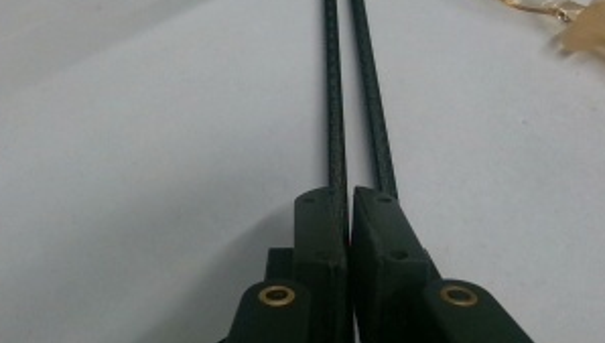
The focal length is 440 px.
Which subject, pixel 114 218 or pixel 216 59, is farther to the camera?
pixel 216 59

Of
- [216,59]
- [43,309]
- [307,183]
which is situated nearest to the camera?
[43,309]

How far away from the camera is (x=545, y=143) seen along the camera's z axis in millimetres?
138

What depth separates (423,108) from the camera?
0.458 ft

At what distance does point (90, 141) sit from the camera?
0.122 meters

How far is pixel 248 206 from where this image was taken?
0.116 m

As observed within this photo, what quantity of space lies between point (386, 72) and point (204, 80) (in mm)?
59

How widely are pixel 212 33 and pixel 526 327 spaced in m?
0.126

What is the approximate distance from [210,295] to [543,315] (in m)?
0.084

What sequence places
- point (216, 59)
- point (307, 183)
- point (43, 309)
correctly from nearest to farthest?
point (43, 309), point (307, 183), point (216, 59)

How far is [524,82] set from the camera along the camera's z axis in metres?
0.150

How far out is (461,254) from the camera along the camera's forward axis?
0.379 ft

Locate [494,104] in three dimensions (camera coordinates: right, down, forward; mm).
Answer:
(62, -22, 144)

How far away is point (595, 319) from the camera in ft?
0.362

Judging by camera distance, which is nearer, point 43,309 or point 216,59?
point 43,309

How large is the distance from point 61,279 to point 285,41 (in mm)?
97

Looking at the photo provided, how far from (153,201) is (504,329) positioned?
0.286ft

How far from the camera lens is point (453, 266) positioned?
0.114 metres

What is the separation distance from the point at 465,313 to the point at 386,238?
0.020 meters

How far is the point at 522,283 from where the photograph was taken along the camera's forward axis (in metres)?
0.113

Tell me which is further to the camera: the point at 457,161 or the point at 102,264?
the point at 457,161

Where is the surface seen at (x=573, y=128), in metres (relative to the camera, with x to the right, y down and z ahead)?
(0.087, -0.014, 0.142)

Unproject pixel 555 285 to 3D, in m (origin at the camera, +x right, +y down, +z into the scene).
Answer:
(0.067, 0.030, 0.114)
